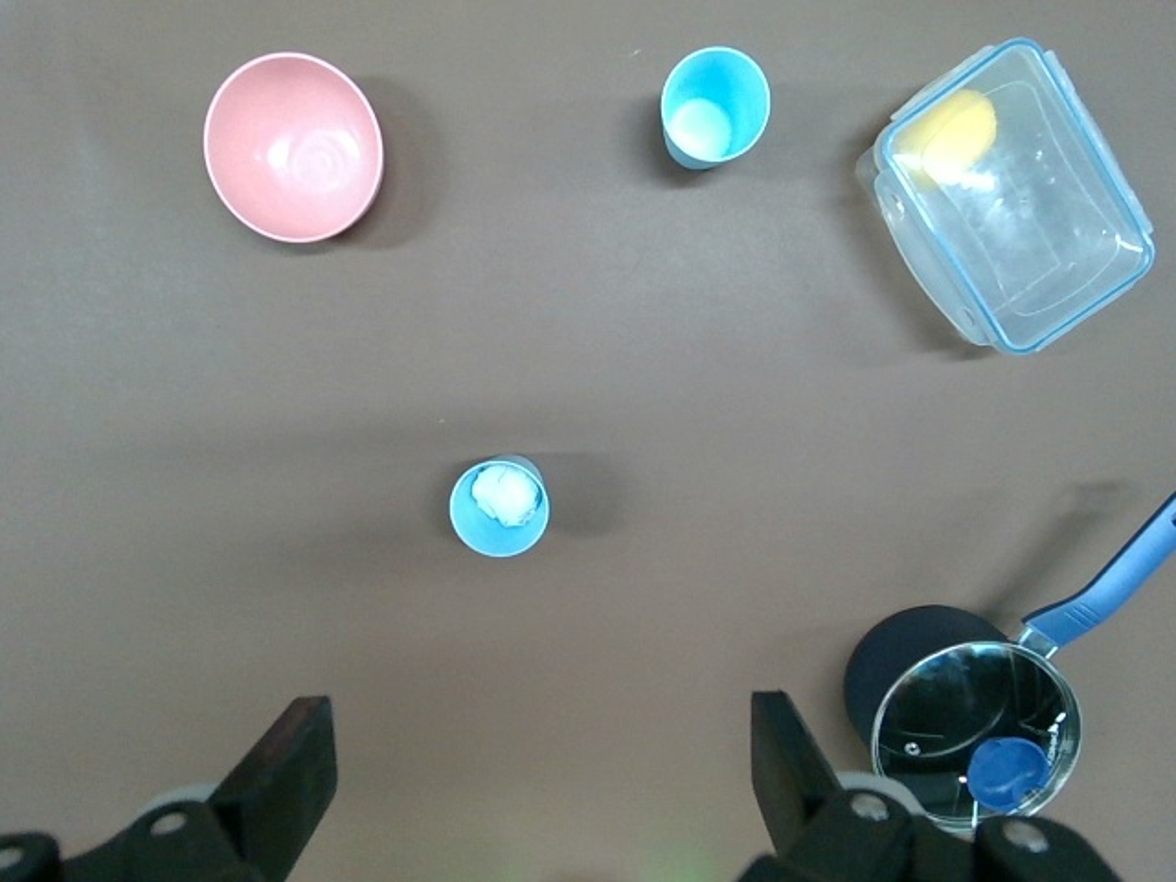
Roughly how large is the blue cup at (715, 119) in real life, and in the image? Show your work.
Real size ≈ 8.6 cm
Edge pixels: (715, 46), (715, 164)
Size in pixels = 164 - 46 = 118 px
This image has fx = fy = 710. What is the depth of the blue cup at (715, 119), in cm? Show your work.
Depth = focal length · real size / size in pixels = 710 · 8.6 / 118 = 51.7 cm
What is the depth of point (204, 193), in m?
0.586
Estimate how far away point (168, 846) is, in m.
0.098
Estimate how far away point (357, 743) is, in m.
0.679
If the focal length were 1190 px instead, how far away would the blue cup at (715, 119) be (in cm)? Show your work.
Depth = focal length · real size / size in pixels = 1190 · 8.6 / 118 = 86.7 cm
